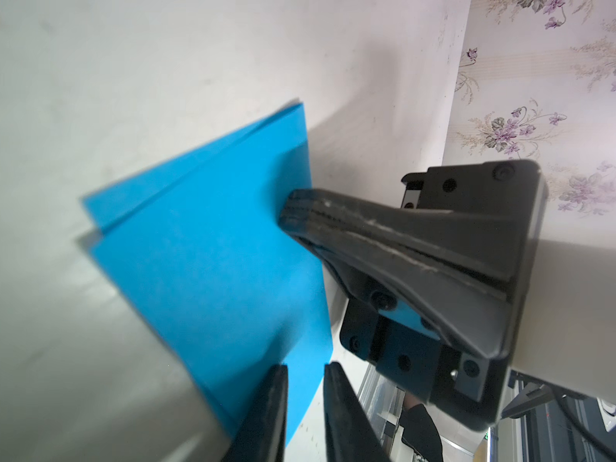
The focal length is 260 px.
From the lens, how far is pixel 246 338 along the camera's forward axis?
81 mm

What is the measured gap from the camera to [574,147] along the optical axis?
1.812ft

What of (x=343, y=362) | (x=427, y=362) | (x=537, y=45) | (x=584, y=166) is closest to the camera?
(x=427, y=362)

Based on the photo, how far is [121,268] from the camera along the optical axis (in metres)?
0.044

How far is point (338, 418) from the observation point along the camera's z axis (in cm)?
7.2

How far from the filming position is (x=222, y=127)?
5.2cm

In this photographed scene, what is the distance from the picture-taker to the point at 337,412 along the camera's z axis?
0.074m

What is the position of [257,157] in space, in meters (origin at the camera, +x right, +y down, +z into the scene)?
(-0.013, -0.017, 0.064)

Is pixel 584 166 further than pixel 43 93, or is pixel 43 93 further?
pixel 584 166

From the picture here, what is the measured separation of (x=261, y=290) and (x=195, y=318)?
24 millimetres

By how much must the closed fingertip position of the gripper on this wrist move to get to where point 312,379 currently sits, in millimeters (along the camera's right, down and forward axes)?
(3, 21, 36)

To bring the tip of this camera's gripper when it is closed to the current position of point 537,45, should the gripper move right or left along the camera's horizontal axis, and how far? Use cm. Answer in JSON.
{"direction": "right", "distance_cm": 43.9}

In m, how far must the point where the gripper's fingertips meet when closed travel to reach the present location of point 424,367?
0.062

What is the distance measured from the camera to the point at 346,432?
67mm

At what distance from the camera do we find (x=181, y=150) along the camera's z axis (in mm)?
46

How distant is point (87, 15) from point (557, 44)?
73.1 centimetres

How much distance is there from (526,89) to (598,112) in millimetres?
130

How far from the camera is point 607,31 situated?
44.3 centimetres

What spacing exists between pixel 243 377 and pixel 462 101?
28.29 inches

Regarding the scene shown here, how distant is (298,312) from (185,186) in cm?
7.2

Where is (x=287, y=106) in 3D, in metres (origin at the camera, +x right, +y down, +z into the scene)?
(-0.006, -0.031, 0.069)

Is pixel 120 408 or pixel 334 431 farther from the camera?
pixel 334 431

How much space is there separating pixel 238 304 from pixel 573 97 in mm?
746

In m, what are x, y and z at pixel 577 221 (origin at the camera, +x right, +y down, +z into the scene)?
(0.636, -0.023, 0.621)

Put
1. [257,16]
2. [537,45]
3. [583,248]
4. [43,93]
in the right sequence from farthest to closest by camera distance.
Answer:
[537,45], [583,248], [257,16], [43,93]

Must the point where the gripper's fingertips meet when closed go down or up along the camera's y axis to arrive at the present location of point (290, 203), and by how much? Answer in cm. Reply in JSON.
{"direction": "up", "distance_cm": 5.7}

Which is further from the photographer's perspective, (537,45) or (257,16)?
(537,45)
